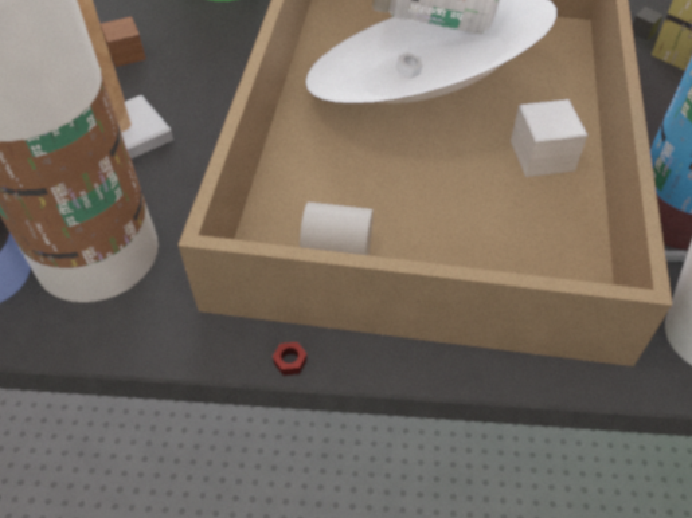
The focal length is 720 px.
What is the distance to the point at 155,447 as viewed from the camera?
1100mm

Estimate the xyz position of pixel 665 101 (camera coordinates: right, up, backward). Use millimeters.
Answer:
(290, 143, -643)

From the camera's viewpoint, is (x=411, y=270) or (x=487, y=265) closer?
(x=411, y=270)

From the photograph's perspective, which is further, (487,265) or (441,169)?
(441,169)

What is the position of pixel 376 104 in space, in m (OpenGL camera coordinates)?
(0.027, 0.137, -0.637)

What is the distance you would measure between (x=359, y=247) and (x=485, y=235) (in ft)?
0.357

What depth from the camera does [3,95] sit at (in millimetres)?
371

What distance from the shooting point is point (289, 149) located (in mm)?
603

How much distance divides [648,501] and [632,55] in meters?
0.732

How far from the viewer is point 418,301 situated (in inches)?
18.11

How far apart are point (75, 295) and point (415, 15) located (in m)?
0.355

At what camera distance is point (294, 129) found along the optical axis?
0.618 metres

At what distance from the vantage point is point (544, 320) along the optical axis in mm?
455

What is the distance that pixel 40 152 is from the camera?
405mm

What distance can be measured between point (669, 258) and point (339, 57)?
0.340 metres

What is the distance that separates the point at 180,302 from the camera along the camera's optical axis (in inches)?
20.33

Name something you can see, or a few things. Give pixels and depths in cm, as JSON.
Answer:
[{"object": "cube", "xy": [547, 138], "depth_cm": 55.1}, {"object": "nut", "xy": [409, 65], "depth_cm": 61.1}]
